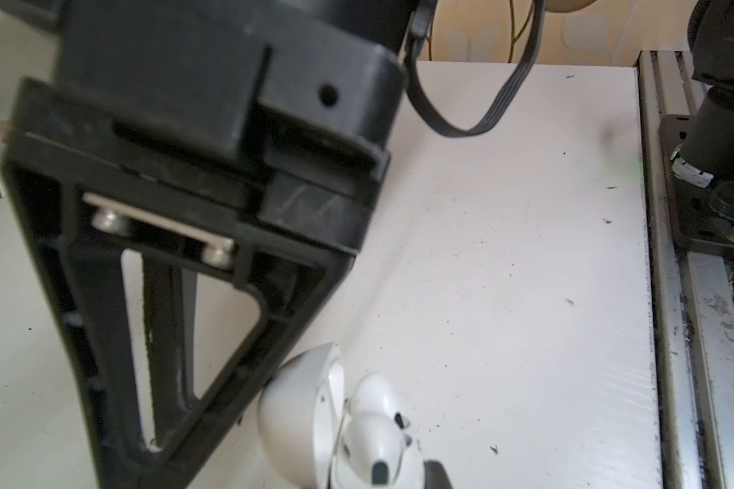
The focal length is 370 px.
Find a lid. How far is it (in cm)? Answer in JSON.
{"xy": [303, 395], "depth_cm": 8.2}
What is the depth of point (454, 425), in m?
0.21
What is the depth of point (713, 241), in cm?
26.5
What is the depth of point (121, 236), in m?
0.08
